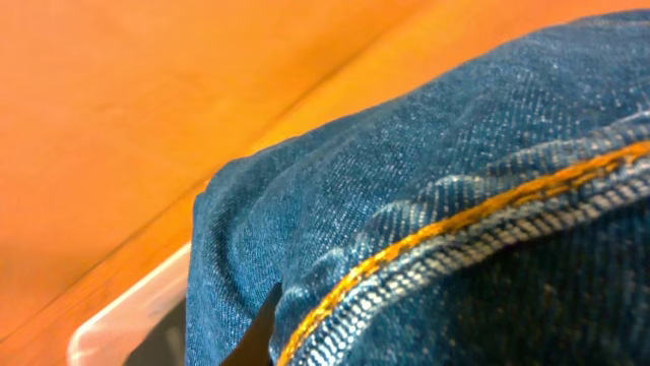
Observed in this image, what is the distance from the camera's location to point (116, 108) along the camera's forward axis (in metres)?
0.44

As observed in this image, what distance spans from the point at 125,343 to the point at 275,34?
517mm

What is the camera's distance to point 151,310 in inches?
19.20

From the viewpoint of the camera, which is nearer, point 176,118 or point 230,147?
point 176,118

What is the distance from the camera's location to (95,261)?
2.227 ft

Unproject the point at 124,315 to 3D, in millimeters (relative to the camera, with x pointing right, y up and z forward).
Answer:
(-281, -190, 463)

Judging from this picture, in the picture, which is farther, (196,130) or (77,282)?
(77,282)

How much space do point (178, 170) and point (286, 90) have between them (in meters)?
0.24

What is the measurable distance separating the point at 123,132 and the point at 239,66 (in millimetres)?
191

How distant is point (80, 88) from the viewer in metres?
0.40

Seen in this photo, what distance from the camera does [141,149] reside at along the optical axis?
0.51m

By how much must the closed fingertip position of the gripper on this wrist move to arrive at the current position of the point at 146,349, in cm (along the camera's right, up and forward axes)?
(-21.3, -16.9, 30.2)

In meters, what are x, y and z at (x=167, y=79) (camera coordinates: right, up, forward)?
(-0.207, 0.136, 0.439)

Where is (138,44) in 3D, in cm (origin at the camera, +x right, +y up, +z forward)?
(-21.8, 16.3, 38.8)

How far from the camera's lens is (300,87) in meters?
0.56

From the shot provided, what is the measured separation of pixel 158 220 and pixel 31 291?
30.3cm

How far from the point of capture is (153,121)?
47.8cm

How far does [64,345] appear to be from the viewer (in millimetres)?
673

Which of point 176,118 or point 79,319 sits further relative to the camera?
point 79,319

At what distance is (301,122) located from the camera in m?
0.55

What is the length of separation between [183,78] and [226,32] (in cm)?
8.8

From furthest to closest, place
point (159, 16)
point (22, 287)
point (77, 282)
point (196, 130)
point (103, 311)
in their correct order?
point (77, 282), point (22, 287), point (196, 130), point (103, 311), point (159, 16)

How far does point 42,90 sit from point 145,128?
12.5cm

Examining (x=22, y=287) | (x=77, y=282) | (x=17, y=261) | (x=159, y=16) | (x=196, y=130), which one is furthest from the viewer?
(x=77, y=282)

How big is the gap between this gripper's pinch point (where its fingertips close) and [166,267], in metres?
0.38

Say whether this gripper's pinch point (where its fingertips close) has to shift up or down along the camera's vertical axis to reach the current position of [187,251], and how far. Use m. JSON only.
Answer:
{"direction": "down", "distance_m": 0.052}

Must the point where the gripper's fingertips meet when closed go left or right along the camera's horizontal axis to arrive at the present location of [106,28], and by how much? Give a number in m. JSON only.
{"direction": "left", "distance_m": 0.238}
